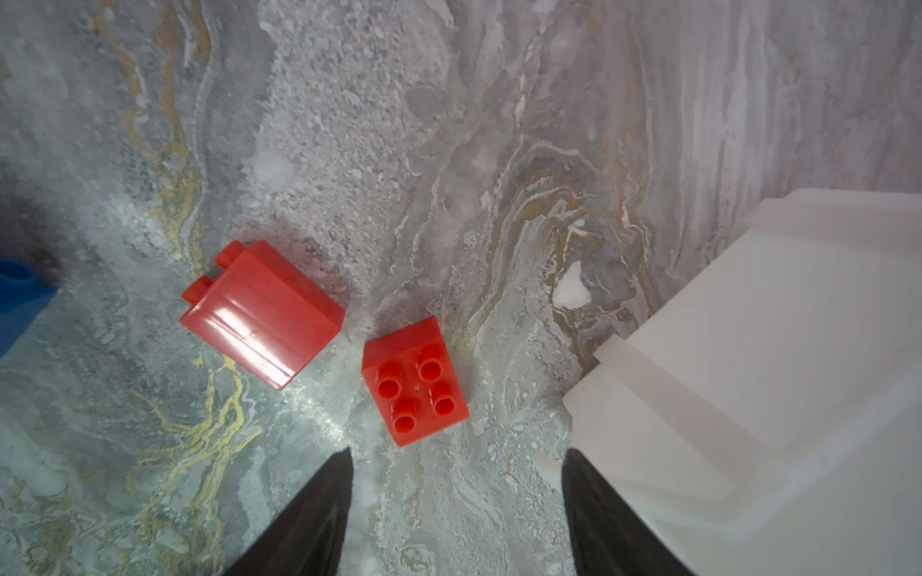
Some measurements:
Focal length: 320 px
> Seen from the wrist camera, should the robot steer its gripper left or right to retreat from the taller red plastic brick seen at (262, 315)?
right
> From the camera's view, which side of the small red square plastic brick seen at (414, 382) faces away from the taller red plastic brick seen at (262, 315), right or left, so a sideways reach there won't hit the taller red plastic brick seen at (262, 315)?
right
